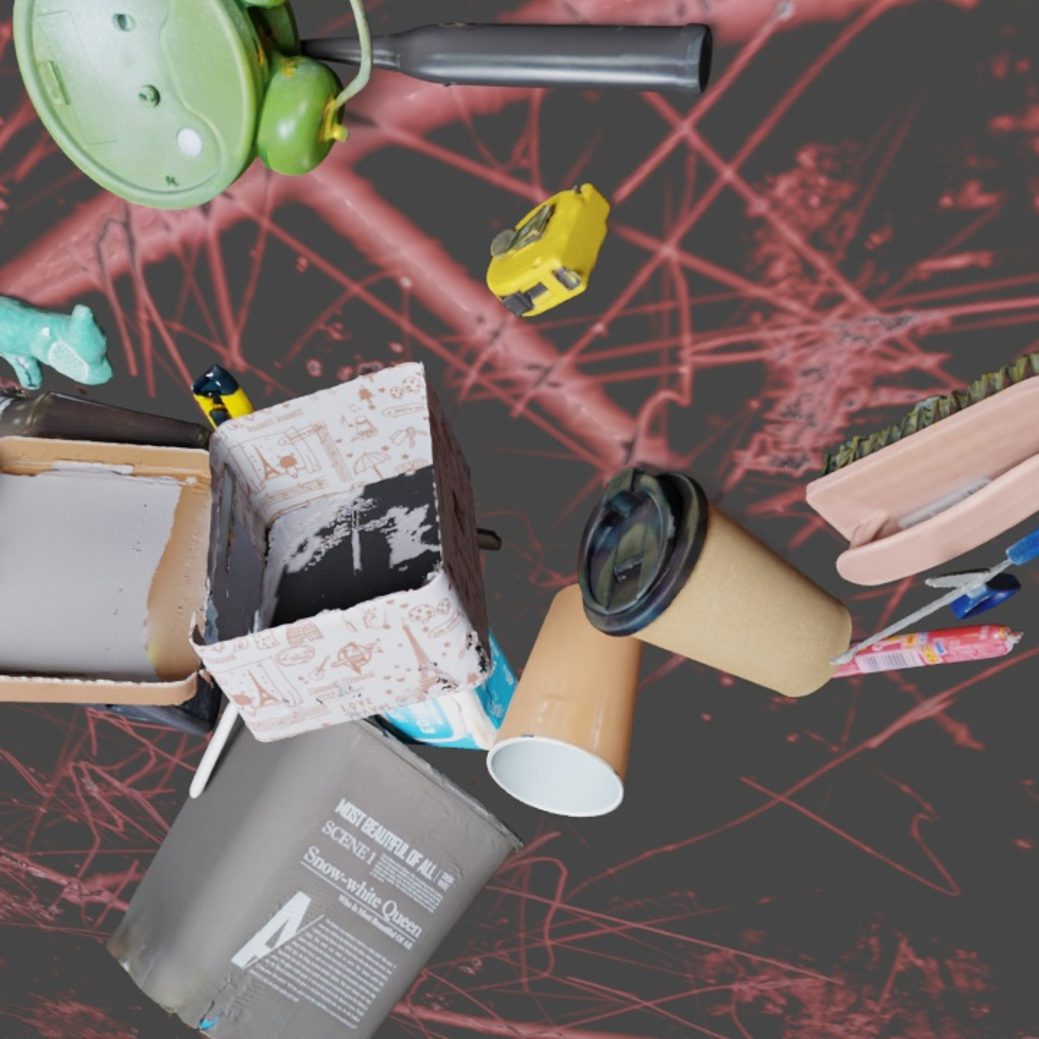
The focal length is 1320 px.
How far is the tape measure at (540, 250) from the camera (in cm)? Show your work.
Opposite edges: (491, 292), (610, 204)
Actual span across the line of sight ≈ 6.5 cm
Apparent span = √((610 - 491)² + (292 - 204)²) = 148 px
Depth = focal length × actual span / apparent span = 1320 × 6.5 / 148 = 58.0 cm
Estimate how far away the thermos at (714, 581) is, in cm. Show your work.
Opposite edges: (583, 533), (852, 626)
Actual span across the line of sight ≈ 15.2 cm
Apparent span = √((852 - 583)² + (626 - 533)²) = 285 px
Depth = focal length × actual span / apparent span = 1320 × 15.2 / 285 = 70.4 cm
